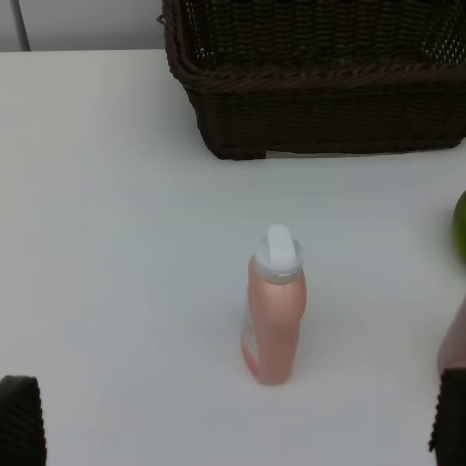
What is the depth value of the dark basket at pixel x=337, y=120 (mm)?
497 mm
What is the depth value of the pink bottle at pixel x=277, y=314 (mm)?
342 mm
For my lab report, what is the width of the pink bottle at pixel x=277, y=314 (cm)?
3.3 cm
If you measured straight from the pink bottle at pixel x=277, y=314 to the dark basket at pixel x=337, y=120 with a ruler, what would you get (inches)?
8.6 in
